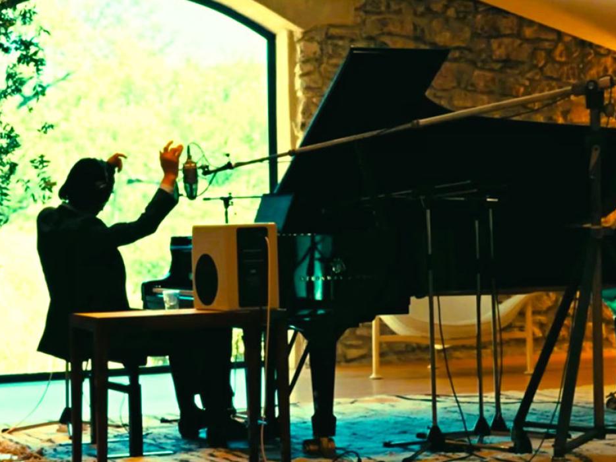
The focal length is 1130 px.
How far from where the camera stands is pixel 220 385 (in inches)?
180

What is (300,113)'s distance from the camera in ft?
26.0

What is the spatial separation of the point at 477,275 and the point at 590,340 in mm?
4908

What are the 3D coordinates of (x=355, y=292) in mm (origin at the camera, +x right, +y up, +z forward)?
(172, -223, 4088)

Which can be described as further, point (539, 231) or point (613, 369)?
point (613, 369)

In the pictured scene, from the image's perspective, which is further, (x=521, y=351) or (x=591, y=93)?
(x=521, y=351)

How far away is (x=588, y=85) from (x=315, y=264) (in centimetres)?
125

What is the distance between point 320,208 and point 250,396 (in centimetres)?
113

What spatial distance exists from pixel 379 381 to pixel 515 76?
2866 mm

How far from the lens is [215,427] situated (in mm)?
4468

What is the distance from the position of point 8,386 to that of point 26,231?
1.00 m

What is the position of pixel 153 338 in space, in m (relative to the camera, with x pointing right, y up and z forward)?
(-0.59, -0.41, 4.32)

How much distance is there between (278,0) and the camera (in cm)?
772

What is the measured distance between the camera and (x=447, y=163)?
15.4ft

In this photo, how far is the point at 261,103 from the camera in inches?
321

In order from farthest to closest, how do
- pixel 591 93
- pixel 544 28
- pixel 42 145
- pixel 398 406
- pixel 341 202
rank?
pixel 544 28, pixel 42 145, pixel 398 406, pixel 341 202, pixel 591 93

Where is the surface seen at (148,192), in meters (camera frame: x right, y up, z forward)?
(-1.09, 0.26, 7.77)

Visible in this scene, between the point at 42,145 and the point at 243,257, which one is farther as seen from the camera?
the point at 42,145

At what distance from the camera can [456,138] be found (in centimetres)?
470

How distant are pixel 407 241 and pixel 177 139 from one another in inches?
156

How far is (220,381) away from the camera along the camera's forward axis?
4.58m

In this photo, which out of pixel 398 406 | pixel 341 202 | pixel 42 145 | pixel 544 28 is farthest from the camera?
pixel 544 28

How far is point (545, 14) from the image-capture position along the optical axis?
846 cm
